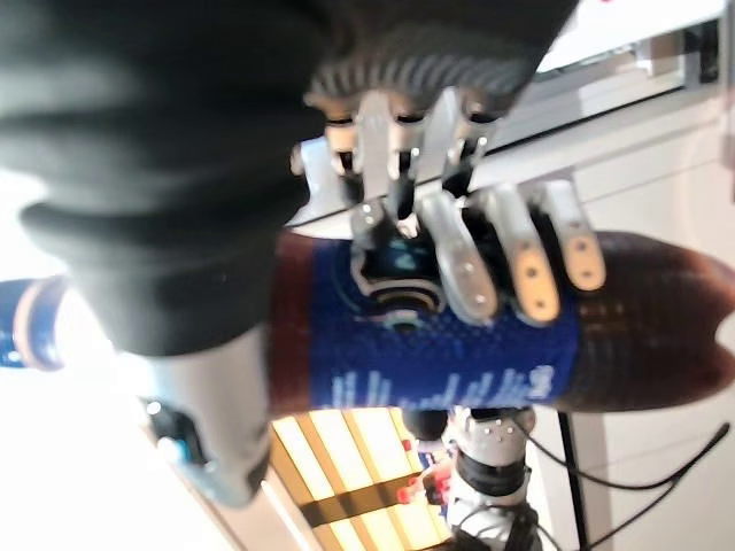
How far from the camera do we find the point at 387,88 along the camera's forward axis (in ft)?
0.24

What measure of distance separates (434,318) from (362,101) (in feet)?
0.20

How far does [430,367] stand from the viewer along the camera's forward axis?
110 millimetres

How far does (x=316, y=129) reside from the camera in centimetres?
6.2

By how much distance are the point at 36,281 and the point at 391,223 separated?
0.12 meters

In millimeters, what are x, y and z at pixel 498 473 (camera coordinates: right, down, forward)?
(147, 179, 359)

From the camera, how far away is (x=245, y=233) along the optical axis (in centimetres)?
6.3

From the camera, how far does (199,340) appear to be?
0.239 ft

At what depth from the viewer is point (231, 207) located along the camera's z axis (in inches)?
2.39

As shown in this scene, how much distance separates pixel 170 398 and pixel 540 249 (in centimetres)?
10.3

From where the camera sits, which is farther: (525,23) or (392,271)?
(392,271)

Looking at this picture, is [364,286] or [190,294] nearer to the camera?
[190,294]

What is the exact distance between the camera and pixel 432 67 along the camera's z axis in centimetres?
6.9

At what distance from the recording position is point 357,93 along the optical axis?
0.07 metres

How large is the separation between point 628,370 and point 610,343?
1.0 centimetres

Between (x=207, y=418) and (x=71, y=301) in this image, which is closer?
(x=207, y=418)

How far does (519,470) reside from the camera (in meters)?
0.36

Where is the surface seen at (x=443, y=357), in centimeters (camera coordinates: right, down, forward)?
(2.8, 2.0, 11.0)

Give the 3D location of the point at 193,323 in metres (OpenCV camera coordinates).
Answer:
(-0.030, 0.006, 0.070)

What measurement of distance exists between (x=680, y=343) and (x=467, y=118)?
0.09 metres

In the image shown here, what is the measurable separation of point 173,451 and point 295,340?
0.140 feet
